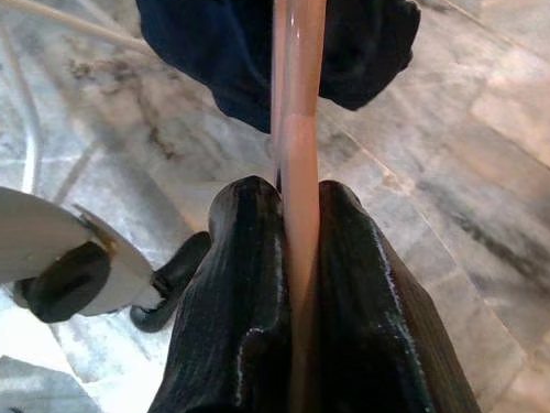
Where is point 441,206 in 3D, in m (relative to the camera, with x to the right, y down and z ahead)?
(0.261, -0.001, 0.711)

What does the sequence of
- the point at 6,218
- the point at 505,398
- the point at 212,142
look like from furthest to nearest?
the point at 212,142 > the point at 505,398 > the point at 6,218

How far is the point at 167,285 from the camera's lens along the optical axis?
688mm

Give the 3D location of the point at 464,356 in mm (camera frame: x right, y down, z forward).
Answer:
(266, 210, 644)

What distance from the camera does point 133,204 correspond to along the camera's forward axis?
81.1 centimetres

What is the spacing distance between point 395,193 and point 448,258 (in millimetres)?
127

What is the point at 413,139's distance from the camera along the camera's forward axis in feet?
2.47

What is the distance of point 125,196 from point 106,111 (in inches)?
7.92

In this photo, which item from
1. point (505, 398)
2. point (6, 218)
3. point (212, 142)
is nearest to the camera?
point (6, 218)

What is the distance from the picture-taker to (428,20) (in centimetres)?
81.9

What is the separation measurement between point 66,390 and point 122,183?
1.200ft

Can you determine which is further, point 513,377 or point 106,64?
point 106,64

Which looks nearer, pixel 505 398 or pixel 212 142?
pixel 505 398

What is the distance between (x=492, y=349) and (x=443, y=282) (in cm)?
10.8

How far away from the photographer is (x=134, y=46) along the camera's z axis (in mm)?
771

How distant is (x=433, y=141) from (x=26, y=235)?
0.63 meters

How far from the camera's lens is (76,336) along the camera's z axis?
752 millimetres

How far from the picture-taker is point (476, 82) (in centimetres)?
76.6

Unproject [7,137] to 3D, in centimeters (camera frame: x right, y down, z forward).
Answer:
(-58.5, -15.1, 93.7)

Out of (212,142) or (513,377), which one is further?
(212,142)

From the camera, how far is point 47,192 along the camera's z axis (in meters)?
0.86

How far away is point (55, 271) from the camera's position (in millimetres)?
367

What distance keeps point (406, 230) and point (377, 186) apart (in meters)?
0.09
